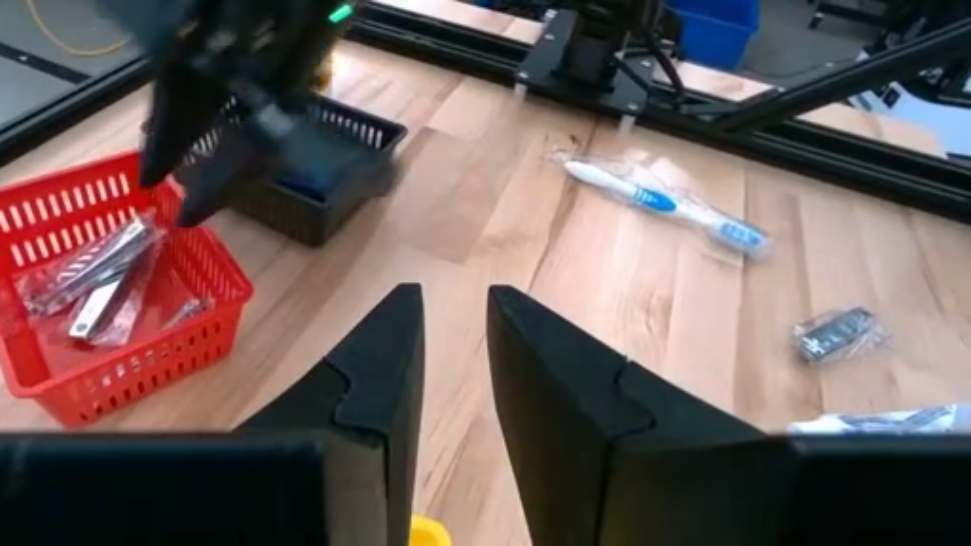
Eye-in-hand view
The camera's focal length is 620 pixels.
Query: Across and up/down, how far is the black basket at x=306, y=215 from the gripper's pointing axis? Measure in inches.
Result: left 2.9 inches, down 3.3 inches
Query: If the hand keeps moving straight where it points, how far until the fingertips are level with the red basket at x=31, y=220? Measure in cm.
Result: ~24.4 centimetres
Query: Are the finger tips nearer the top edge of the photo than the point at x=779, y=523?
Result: yes
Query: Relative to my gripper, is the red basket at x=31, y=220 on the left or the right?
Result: left
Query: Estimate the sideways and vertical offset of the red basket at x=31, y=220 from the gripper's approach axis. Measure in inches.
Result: left 9.2 inches, down 3.0 inches
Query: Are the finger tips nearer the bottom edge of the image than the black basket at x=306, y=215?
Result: yes
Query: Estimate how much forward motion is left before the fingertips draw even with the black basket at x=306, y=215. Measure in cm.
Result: ~27.6 centimetres
